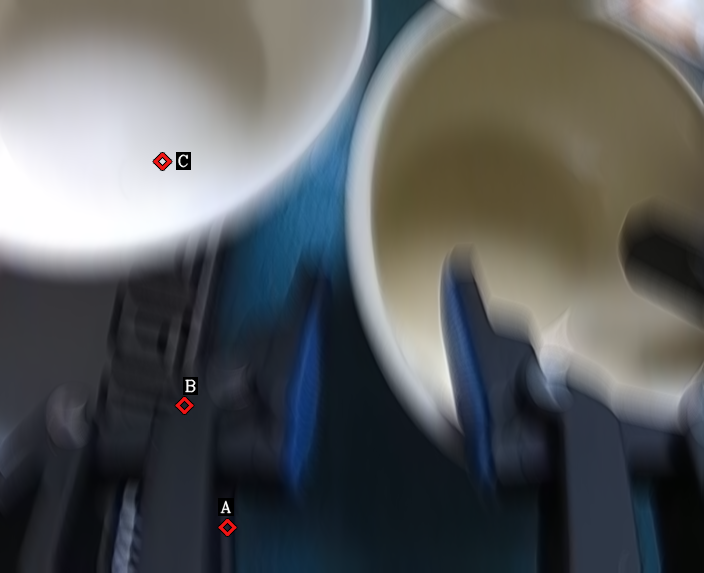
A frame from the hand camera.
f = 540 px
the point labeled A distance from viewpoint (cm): 6.6
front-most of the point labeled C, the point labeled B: point labeled B
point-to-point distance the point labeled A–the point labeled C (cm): 9.3
